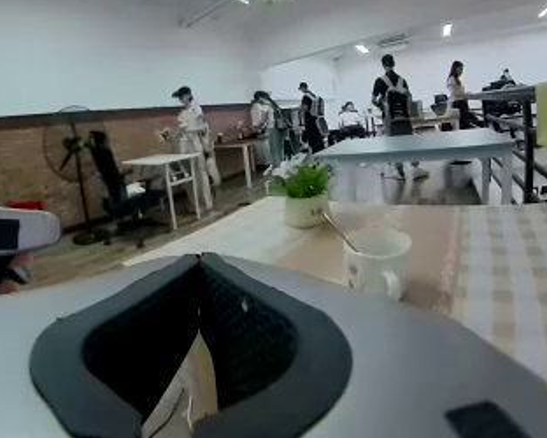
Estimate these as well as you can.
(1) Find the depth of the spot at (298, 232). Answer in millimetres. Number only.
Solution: 699
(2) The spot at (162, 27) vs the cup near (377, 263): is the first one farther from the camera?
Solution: Yes.
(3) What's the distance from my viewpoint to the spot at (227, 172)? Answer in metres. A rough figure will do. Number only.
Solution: 4.57
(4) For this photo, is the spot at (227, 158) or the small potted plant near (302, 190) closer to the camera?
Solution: small potted plant near (302, 190)
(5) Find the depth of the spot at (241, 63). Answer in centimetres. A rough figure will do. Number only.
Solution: 432
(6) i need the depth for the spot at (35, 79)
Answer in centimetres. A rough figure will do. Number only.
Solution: 177
